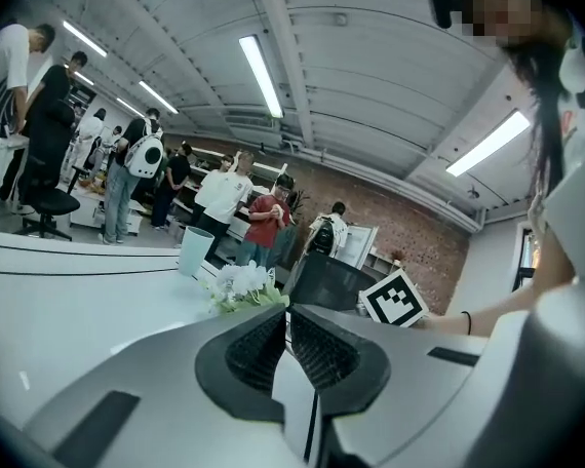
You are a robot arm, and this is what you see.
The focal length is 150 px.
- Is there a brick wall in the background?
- Yes, there is.
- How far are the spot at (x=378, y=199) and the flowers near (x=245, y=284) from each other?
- Approximately 2.93m.
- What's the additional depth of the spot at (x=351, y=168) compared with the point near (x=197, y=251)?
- Approximately 2.08m.
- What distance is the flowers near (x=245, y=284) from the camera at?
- I'd estimate 0.27m.
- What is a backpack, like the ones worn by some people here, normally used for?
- It is used to carry belongings on a person's back.
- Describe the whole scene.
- A gripper is held over a white table in a busy indoor room, with a pale cup and some flowers on the table. Several people are standing in the background, near a brick wall and shelves. Long bright lights hang from the white ceiling.
